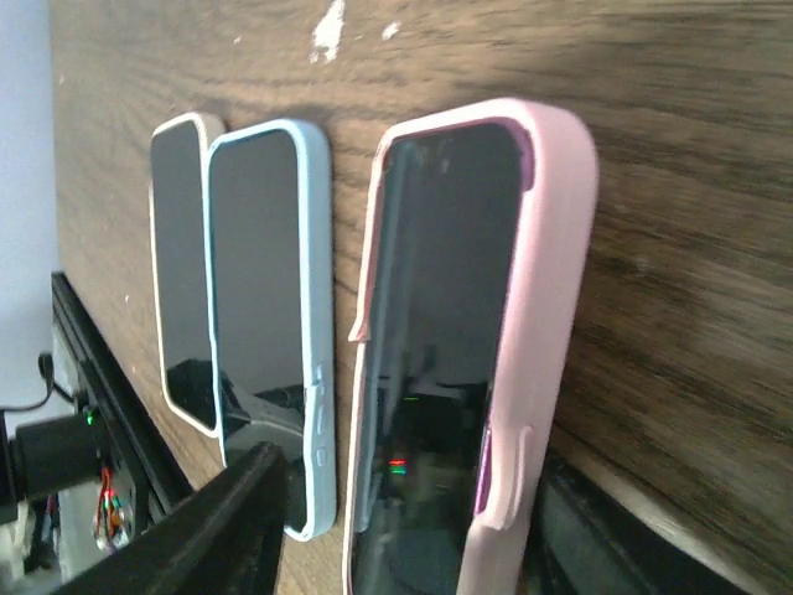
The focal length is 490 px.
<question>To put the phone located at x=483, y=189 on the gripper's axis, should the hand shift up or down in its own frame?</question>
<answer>Up.</answer>
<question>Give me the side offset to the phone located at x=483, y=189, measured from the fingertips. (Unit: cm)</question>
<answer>Right by 1.6 centimetres.</answer>
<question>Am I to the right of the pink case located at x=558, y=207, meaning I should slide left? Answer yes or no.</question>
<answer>No.</answer>
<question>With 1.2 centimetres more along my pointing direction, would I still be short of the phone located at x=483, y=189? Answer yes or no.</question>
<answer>Yes.</answer>
